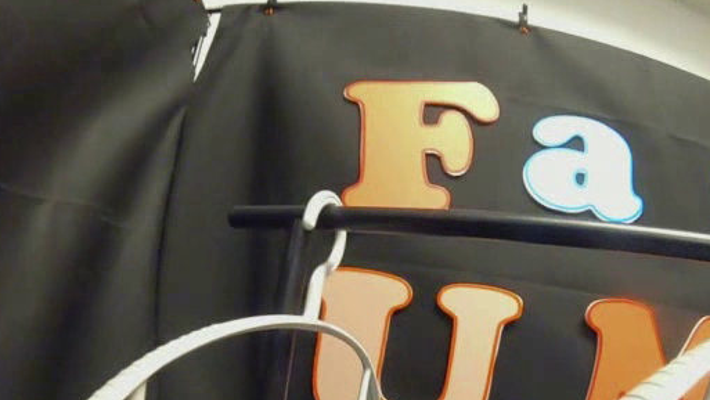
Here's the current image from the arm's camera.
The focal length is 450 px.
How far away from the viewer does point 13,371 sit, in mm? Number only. 363
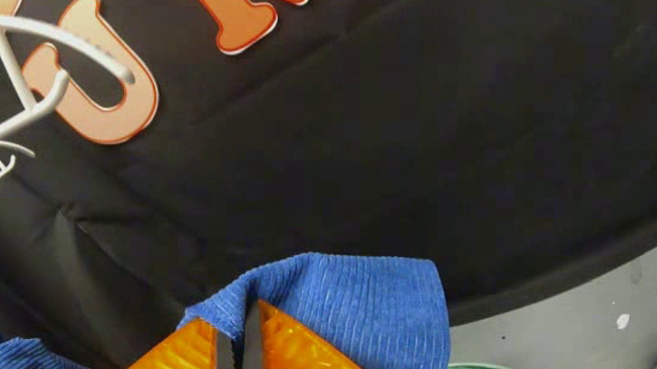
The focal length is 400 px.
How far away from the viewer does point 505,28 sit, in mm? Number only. 580
